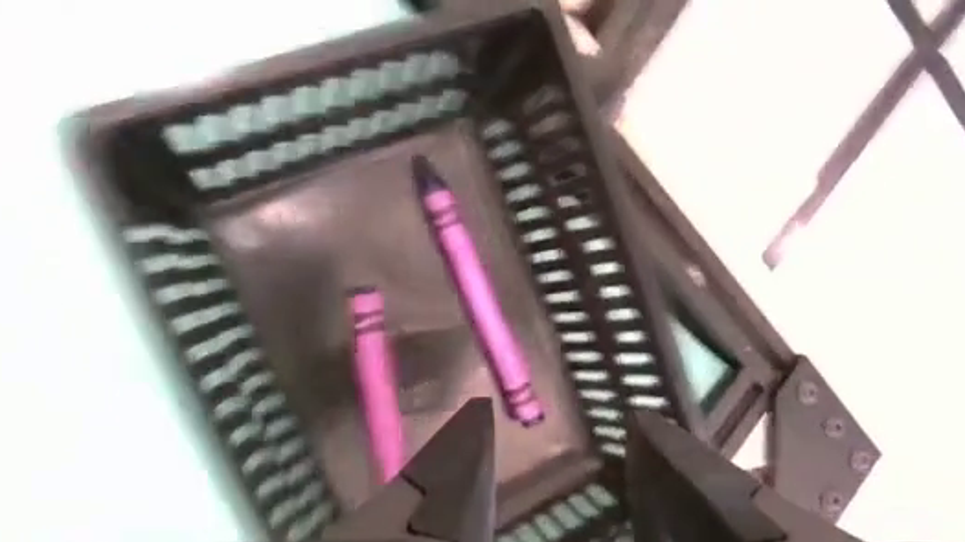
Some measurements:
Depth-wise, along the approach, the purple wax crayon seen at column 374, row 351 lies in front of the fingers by 0.07 meters.
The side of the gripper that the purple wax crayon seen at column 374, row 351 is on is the left.
